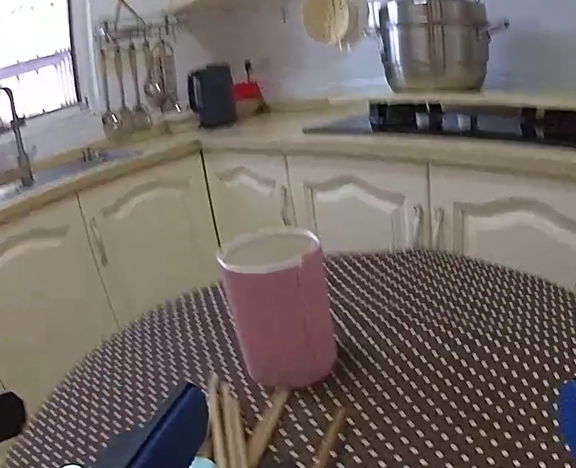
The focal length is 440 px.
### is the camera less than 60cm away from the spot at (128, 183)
No.

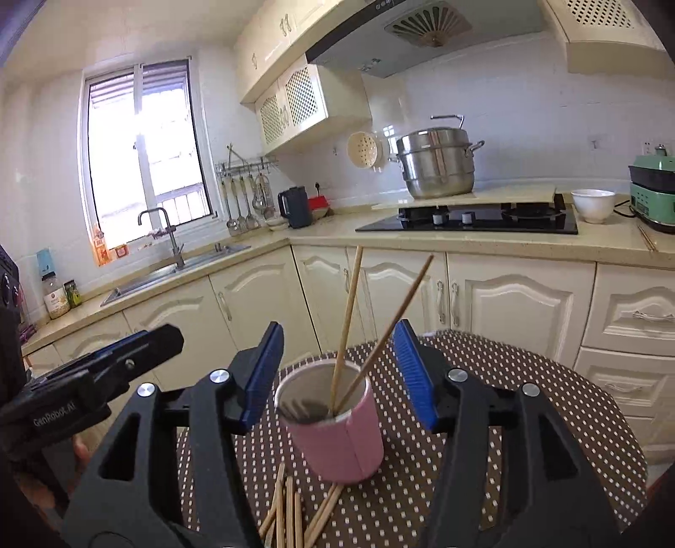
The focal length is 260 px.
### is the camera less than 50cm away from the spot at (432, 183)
No.

